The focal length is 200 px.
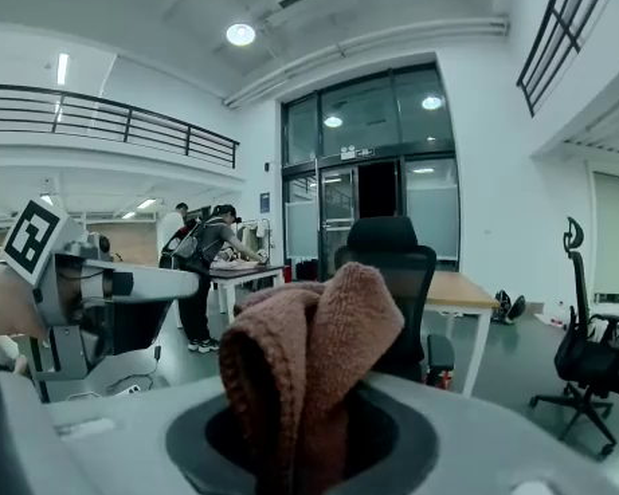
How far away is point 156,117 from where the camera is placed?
297.6cm

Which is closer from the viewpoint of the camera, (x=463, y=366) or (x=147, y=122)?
(x=463, y=366)

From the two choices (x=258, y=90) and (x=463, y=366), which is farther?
(x=258, y=90)

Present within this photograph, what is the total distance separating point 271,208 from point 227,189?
1.294m

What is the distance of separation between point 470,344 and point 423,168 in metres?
2.792

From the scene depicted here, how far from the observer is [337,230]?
389.9cm

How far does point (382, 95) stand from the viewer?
3.390 metres

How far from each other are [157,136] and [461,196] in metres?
5.363

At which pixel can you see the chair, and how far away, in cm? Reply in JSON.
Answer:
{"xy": [394, 279], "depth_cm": 90.3}

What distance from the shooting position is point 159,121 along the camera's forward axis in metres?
3.068

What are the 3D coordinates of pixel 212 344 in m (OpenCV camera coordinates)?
(-0.974, 0.954, 1.777)

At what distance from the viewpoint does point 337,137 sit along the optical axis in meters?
3.869

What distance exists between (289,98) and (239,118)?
1398 millimetres

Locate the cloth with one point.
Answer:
[304, 374]

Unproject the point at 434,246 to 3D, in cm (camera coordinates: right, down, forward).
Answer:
(206.3, -5.4, 306.4)

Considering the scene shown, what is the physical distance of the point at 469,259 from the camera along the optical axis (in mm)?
2552

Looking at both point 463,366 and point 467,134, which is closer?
point 463,366

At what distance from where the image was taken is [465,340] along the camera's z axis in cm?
170.4

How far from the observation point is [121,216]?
403.3cm
